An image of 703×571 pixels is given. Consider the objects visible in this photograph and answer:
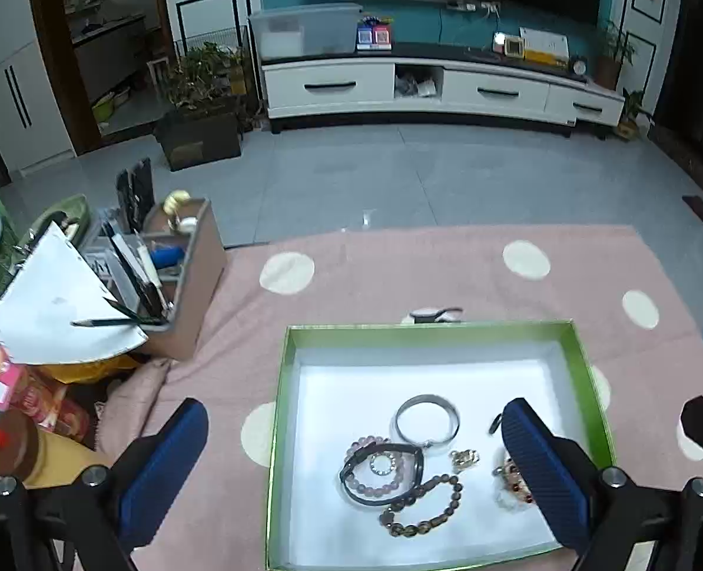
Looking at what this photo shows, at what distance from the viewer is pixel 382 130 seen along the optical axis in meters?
1.663

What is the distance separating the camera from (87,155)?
1.822m

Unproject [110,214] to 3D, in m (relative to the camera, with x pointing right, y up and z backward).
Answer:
(-0.301, 0.091, -0.376)

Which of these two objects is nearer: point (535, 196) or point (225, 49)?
point (535, 196)

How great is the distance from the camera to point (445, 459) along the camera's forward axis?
0.966 ft

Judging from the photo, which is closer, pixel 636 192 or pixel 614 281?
pixel 614 281

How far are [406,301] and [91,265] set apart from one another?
37.2 centimetres

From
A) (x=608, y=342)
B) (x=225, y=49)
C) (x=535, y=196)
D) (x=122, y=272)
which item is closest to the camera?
(x=122, y=272)

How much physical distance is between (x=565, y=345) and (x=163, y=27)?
212.2 cm

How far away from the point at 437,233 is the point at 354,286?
14.7 cm

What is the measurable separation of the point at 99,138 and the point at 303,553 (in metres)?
2.793

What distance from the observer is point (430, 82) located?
157.8 centimetres

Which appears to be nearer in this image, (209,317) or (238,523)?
(238,523)

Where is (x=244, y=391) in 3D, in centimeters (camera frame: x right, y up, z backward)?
(-11.0, -10.8, -34.7)

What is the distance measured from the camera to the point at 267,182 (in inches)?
54.42

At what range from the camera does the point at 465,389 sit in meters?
0.339

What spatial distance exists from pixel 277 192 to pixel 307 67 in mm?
630

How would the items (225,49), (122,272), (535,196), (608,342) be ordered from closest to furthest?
(122,272) → (608,342) → (535,196) → (225,49)

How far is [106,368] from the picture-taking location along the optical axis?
1.020ft

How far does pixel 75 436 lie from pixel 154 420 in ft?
0.341

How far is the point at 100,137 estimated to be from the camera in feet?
6.467

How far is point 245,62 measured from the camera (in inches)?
58.56

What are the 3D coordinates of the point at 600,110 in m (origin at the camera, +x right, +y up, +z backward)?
(1.444, 1.032, -1.555)
